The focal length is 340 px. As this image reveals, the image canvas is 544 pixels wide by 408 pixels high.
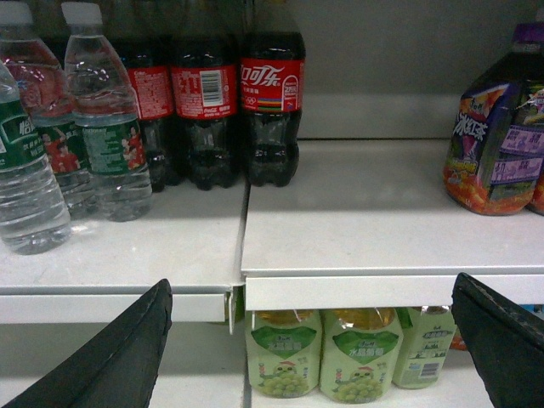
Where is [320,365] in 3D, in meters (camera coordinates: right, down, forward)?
(0.054, 0.198, 0.436)

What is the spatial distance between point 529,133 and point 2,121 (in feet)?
1.61

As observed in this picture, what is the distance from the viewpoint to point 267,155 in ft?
1.44

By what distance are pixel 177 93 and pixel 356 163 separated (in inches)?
11.11

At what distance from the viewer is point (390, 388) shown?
44.6cm

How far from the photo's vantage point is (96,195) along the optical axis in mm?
385

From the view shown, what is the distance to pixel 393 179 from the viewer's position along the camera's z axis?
0.48m

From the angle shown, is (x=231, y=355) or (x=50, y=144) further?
(x=231, y=355)

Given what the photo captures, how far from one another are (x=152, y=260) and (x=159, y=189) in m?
0.15

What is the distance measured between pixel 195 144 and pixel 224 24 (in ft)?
0.60

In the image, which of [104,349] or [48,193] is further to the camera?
[48,193]

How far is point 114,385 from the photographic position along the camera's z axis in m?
0.07

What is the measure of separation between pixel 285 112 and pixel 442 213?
221mm

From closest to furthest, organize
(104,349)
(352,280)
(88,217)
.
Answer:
(104,349)
(352,280)
(88,217)

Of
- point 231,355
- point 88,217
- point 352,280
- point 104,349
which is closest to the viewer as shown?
point 104,349

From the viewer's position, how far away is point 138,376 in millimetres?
80

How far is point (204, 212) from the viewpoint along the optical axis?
41.9 cm

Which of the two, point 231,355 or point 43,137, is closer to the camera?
point 43,137

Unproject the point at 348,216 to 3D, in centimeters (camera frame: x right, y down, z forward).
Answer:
(8.2, 0.5, 39.5)

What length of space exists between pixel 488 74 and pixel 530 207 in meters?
0.16

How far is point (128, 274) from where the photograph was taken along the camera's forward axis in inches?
12.67

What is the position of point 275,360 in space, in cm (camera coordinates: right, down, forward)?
(-0.2, 18.4, 41.7)

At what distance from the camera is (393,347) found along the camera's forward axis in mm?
388
